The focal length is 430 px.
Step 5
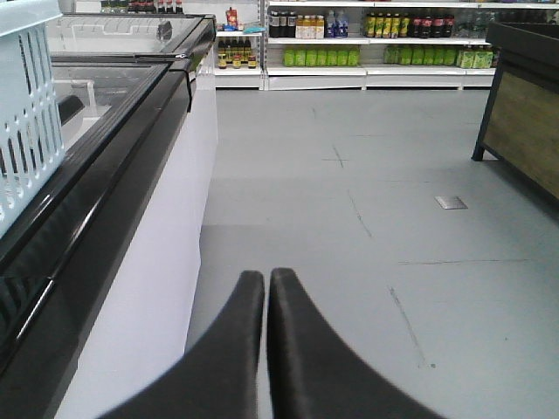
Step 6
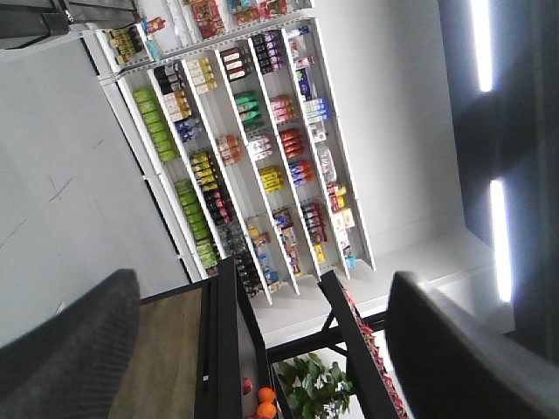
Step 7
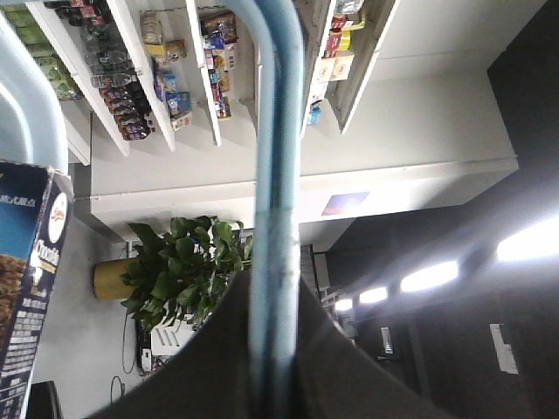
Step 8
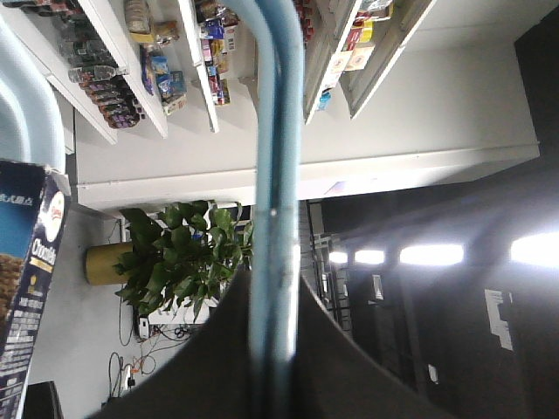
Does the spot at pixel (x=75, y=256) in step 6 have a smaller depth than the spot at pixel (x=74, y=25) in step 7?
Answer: no
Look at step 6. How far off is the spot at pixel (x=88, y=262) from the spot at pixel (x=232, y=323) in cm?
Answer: 95 cm
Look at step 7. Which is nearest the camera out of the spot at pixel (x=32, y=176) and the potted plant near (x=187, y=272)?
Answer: the spot at pixel (x=32, y=176)
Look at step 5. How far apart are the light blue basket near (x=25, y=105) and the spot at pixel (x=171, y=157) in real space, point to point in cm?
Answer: 42 cm
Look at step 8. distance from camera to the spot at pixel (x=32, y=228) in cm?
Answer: 18 cm
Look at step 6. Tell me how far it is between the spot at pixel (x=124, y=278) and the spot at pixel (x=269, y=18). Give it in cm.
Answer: 403 cm
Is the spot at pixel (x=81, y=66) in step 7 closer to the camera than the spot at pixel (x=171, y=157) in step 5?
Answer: no
